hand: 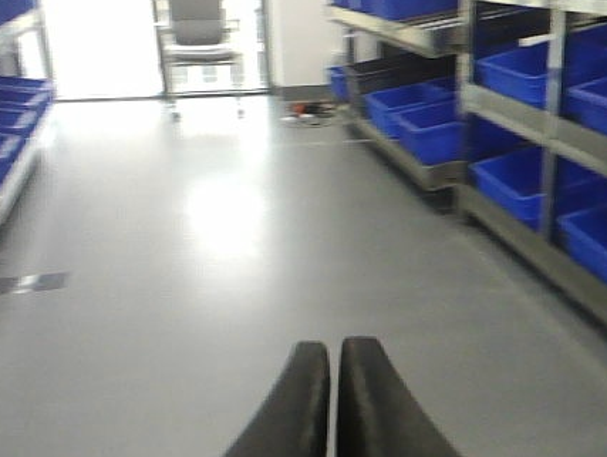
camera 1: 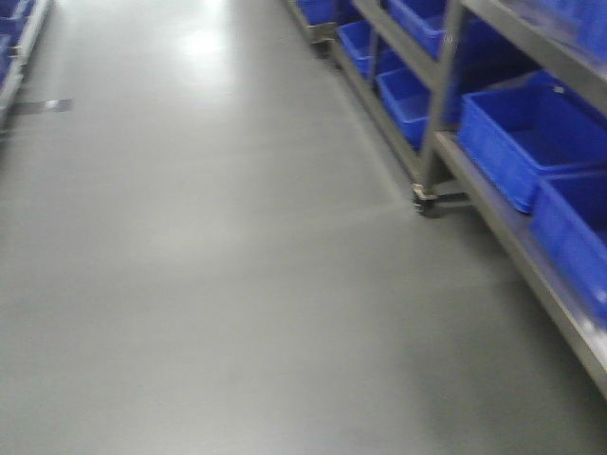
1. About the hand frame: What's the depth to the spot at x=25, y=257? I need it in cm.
253 cm
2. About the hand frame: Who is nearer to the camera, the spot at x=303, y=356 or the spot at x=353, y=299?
the spot at x=303, y=356
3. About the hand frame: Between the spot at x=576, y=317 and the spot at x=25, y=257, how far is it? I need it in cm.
184 cm
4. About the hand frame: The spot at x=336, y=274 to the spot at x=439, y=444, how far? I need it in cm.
230 cm
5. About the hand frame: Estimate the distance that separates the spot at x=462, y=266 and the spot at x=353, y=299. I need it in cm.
41 cm
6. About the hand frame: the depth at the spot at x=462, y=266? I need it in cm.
233 cm
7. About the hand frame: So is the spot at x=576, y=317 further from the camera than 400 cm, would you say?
no
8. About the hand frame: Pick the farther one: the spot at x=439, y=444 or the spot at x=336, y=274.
the spot at x=336, y=274
